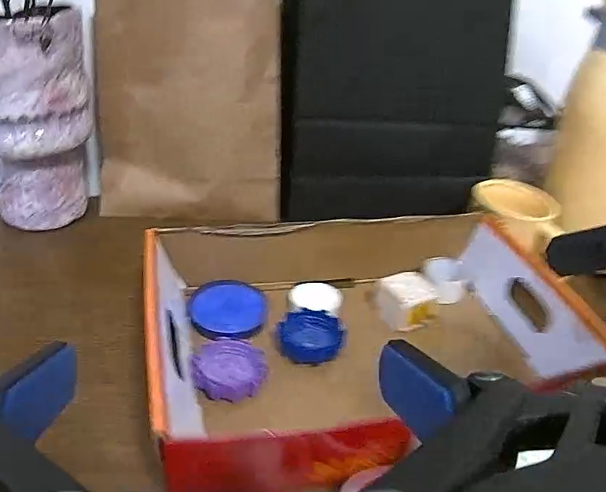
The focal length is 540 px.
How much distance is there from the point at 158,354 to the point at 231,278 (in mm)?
177

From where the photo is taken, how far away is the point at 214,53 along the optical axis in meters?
0.541

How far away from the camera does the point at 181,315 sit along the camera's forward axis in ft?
1.374

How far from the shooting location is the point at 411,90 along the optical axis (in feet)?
1.837

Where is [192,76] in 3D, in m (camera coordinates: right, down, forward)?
(-0.116, -0.182, 0.549)

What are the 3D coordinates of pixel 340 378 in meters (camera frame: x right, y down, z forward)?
(0.031, 0.102, 0.410)

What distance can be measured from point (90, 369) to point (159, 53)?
340 mm

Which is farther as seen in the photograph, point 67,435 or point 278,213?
point 278,213

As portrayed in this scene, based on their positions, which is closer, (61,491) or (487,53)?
(61,491)

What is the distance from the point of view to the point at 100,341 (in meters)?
0.413

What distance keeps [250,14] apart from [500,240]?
0.343 meters

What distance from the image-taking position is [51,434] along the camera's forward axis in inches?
12.78

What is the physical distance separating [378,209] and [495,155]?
0.162 meters

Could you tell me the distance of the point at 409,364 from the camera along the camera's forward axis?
0.427 feet

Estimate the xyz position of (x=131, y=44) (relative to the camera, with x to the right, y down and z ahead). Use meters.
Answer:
(-0.182, -0.218, 0.534)

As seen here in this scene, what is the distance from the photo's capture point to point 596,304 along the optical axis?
1.713 ft

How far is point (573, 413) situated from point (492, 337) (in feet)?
1.314

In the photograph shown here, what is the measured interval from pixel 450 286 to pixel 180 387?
0.278m

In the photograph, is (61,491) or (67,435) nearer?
(61,491)

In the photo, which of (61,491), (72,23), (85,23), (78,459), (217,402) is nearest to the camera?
(61,491)

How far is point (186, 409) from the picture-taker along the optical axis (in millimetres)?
326

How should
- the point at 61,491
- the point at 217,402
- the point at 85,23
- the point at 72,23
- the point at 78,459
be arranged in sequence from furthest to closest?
1. the point at 85,23
2. the point at 72,23
3. the point at 217,402
4. the point at 78,459
5. the point at 61,491

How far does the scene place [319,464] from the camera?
0.296 metres
